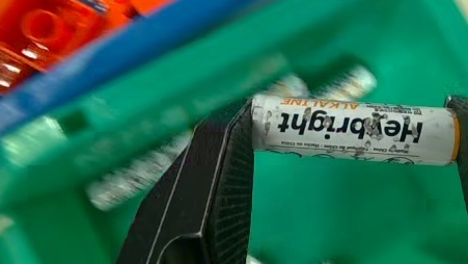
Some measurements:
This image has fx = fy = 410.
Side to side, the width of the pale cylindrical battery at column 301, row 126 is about 1.3 cm.
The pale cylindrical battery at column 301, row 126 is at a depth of 9.5 cm.
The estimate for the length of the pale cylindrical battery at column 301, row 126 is 4.7 cm.
